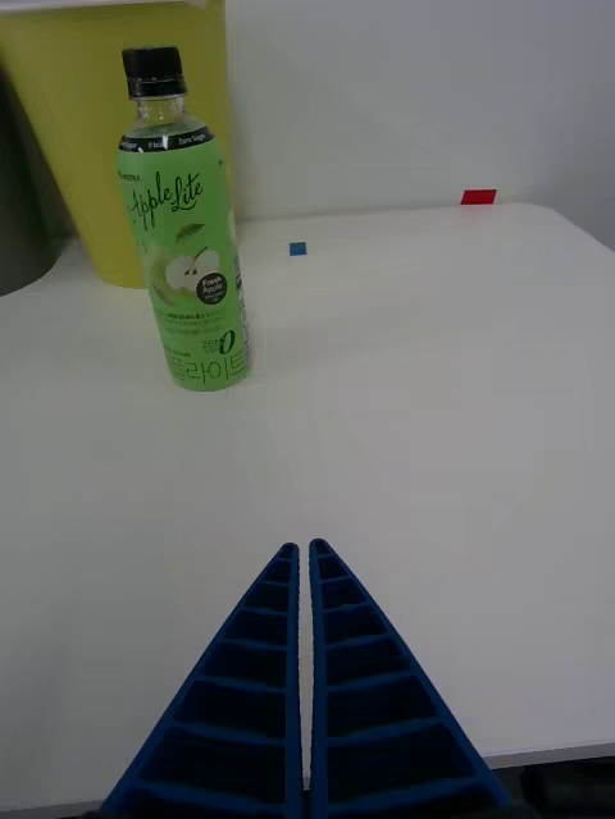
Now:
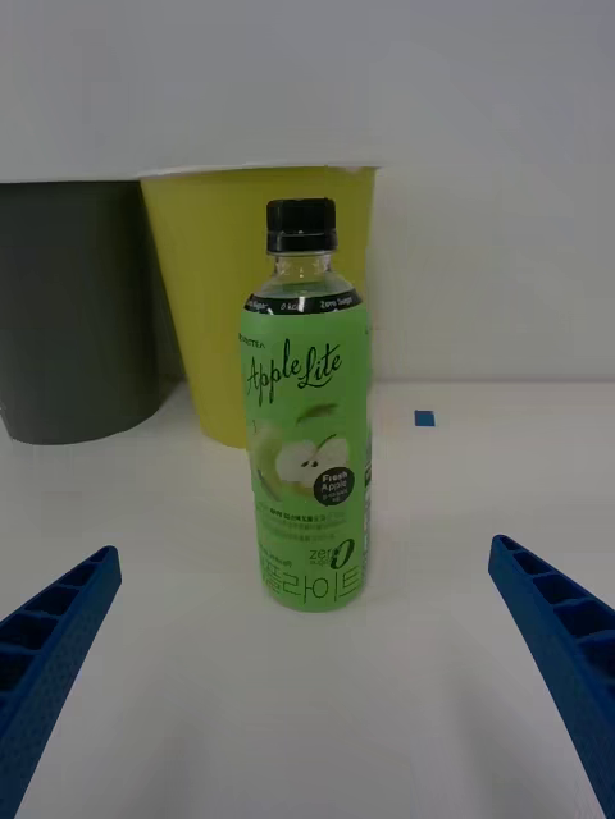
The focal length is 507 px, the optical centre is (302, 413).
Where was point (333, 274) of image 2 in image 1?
[187, 115]
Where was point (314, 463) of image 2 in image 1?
[194, 271]
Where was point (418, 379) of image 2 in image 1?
[293, 215]
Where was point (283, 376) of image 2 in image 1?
[159, 203]
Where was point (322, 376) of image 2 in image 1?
[189, 201]
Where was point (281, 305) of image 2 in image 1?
[148, 143]
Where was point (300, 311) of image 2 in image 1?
[164, 148]
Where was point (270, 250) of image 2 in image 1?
[132, 95]
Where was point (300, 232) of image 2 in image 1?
[154, 78]
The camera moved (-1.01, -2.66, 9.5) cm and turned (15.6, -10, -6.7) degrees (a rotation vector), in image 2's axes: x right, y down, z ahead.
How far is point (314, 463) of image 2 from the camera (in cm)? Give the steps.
Match in image 1: (194, 271)
Lens distortion: small
Corrected for the turn = (194, 271) rotated by (-15.6, 10, 6.7) degrees = (295, 408)
Parallax in y = 408 - 463 = -55 px
Pixels from centre = 408 - 413 = -5 px
Depth = (focal length * move down - pixels from centre * move ahead) / parallax = (507 * (-2.66) - (-5) * 9.5) / (-55) = (-1348.62 - (-47.5)) / (-55) = -1301.12 / (-55) = 23.7 cm
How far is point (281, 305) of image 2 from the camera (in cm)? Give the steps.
Match in image 1: (148, 143)
Lens distortion: small
Corrected for the turn = (148, 143) rotated by (-15.6, 10, 6.7) degrees = (272, 298)
Parallax in x = 272 - 281 = -9 px, too small to triangulate
Estimated depth ≈ 21.0 cm
